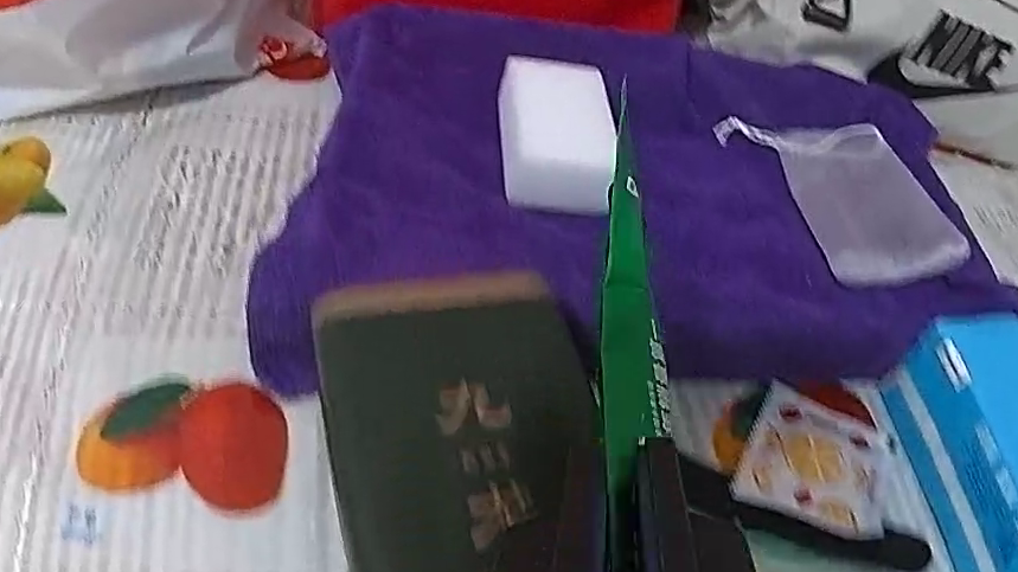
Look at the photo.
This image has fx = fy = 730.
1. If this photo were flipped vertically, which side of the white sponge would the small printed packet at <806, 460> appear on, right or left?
right
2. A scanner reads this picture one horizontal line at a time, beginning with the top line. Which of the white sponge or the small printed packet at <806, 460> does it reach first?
the white sponge
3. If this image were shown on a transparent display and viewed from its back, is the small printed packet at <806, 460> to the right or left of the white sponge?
left
